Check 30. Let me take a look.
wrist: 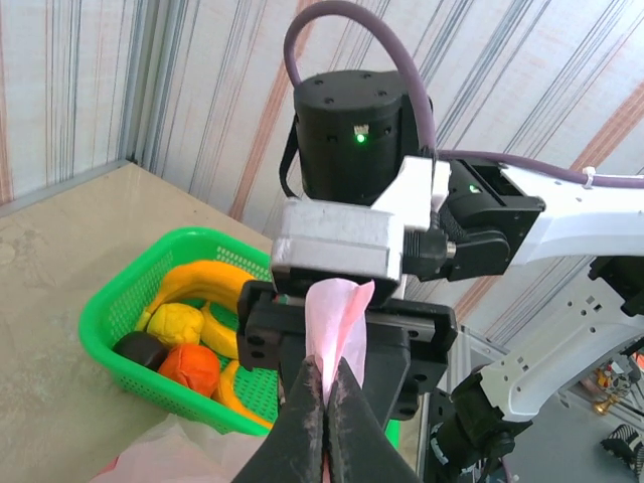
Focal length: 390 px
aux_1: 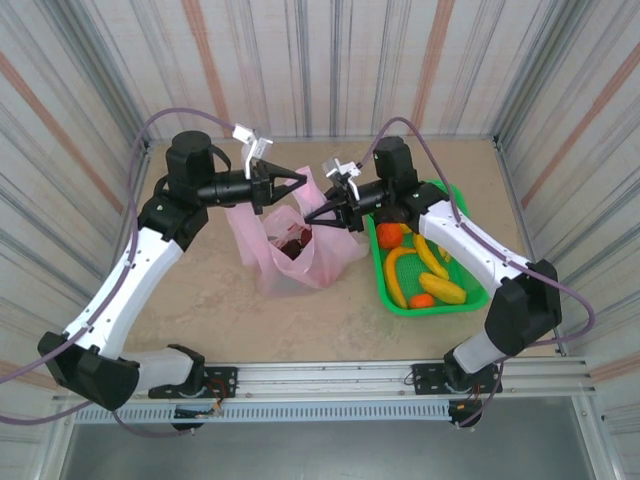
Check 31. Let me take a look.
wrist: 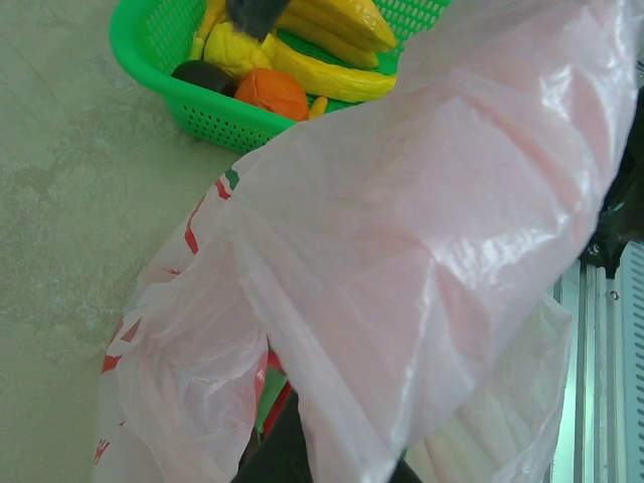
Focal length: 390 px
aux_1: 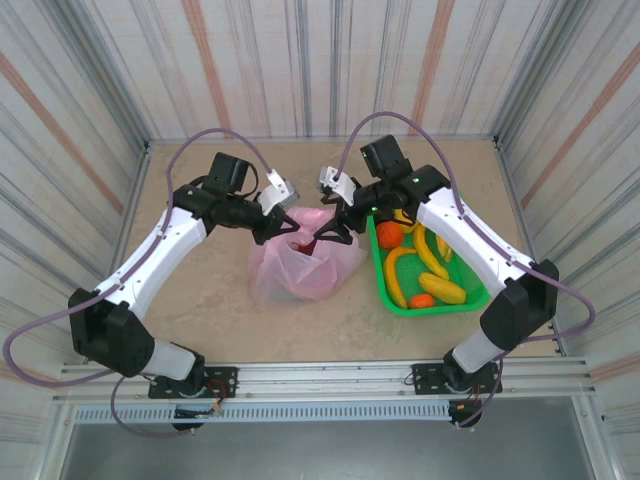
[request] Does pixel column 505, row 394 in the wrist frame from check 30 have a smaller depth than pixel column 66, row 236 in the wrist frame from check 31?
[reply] No.
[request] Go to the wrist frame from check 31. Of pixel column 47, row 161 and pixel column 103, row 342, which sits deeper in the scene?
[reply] Pixel column 47, row 161.
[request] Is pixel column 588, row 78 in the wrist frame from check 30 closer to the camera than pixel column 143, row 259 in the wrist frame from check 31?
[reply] No.
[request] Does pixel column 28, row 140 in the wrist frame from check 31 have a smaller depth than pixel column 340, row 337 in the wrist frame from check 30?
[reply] No.
